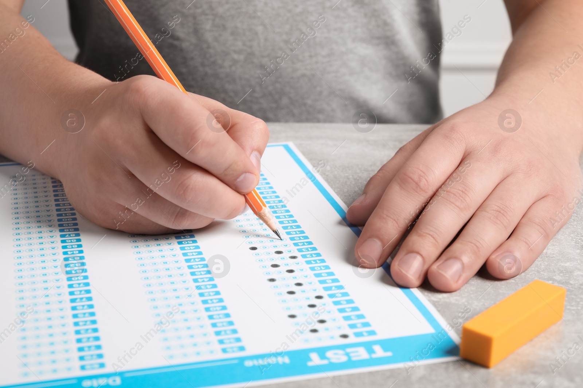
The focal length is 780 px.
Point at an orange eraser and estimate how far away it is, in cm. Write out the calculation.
Location: (512, 323)
Endpoints: (460, 355), (564, 289)
Apparent span = √((564 - 460)² + (355 - 289)²) = 123 px
Real span ≈ 4.7 cm
Distance = focal length × real span / apparent span = 780 × 4.7 / 123 = 29.8 cm
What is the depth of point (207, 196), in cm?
35.3
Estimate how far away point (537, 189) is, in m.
0.380
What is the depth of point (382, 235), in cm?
35.7
